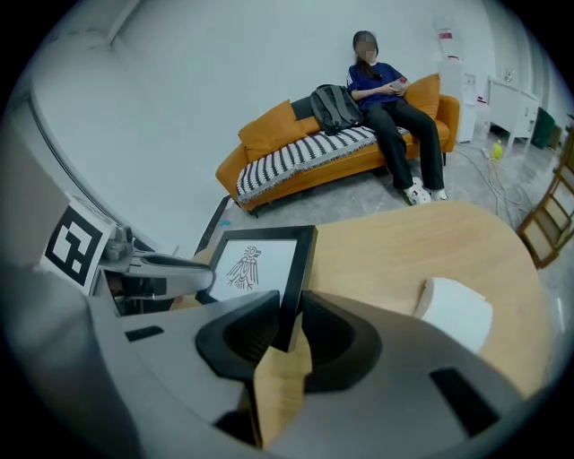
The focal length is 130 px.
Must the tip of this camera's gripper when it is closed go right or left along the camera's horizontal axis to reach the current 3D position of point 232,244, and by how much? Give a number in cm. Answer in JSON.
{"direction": "left", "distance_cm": 6.6}

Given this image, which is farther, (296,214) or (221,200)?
(221,200)

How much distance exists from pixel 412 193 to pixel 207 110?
1.803 meters

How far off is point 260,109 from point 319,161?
2.791 feet

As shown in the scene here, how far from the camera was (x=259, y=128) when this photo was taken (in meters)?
0.949

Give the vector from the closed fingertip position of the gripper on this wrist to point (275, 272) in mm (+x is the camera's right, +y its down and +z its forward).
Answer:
(-7, -8, 19)

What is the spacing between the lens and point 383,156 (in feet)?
2.145

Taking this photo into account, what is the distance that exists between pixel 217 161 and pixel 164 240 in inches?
39.57

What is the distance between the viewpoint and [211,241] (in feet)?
4.376

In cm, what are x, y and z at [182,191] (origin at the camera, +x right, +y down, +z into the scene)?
(-109.1, -35.0, 113.0)

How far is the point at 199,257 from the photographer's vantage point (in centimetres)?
41.2

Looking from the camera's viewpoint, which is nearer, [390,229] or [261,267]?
[261,267]

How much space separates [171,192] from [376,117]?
170.7 cm

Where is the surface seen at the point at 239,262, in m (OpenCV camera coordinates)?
(-0.059, 0.042, 0.147)

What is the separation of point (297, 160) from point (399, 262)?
0.740 m

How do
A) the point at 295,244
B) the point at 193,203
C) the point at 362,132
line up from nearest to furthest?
the point at 295,244
the point at 362,132
the point at 193,203

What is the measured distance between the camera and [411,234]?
0.617ft

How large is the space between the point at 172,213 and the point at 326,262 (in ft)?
4.590

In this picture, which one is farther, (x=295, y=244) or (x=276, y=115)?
(x=276, y=115)

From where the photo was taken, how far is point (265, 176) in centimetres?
82.1

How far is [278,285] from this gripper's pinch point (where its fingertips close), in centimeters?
1.4

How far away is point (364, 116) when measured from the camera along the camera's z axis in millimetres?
687

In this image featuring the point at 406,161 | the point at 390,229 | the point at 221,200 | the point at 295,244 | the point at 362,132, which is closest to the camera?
the point at 295,244

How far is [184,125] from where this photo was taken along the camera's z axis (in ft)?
3.226

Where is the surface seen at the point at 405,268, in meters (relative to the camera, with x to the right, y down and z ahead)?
(0.178, 0.066, 0.167)

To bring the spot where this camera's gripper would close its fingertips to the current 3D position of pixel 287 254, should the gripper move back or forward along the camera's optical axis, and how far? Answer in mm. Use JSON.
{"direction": "forward", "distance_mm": 23}

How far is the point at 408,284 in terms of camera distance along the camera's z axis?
153mm
